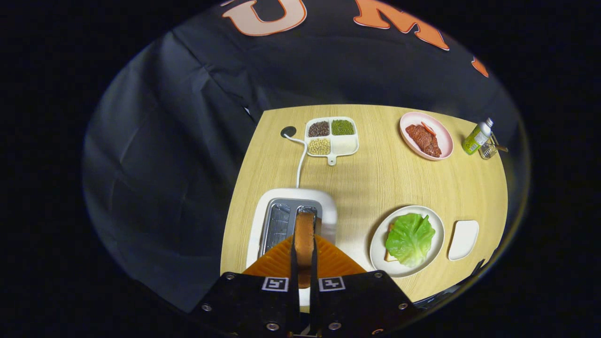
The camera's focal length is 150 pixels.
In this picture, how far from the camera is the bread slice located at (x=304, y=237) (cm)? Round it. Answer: Looks like 12 centimetres.
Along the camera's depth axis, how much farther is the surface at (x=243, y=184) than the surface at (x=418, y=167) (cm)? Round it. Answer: Estimated 11 centimetres.
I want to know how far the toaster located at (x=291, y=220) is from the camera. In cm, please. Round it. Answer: Estimated at 22 centimetres.
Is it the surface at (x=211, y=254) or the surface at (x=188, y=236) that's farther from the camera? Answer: The farther one is the surface at (x=211, y=254).
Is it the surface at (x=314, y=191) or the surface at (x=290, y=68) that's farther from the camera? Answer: I think the surface at (x=290, y=68).
